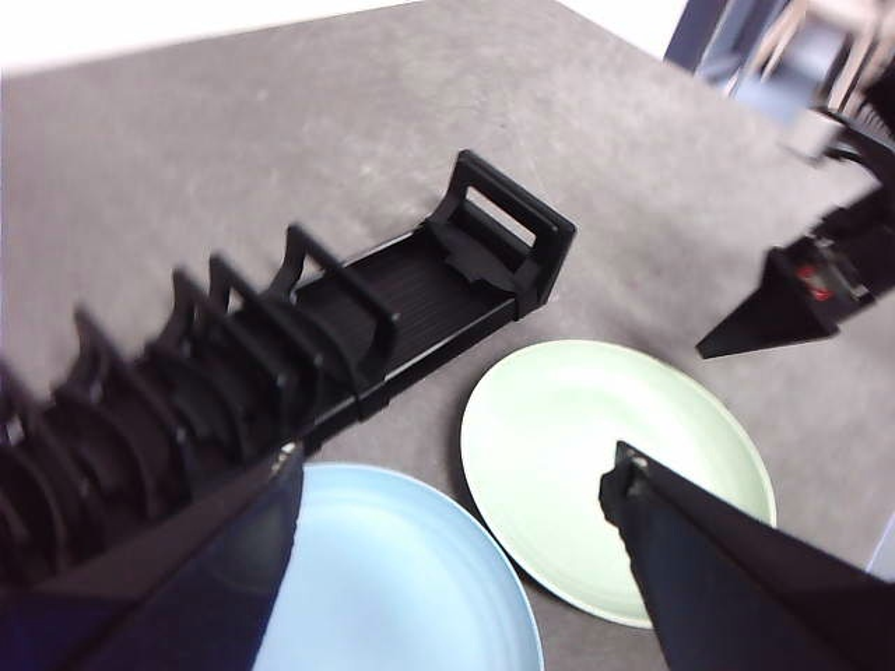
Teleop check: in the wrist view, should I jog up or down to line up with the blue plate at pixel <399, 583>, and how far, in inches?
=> 6.8 inches down.
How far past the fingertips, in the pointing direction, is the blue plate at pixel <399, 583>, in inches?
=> Approx. 6.2 inches.
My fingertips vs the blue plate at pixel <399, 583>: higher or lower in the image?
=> Higher.
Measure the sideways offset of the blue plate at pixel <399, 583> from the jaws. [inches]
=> 1.2 inches left.
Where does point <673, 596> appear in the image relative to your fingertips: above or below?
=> Below.
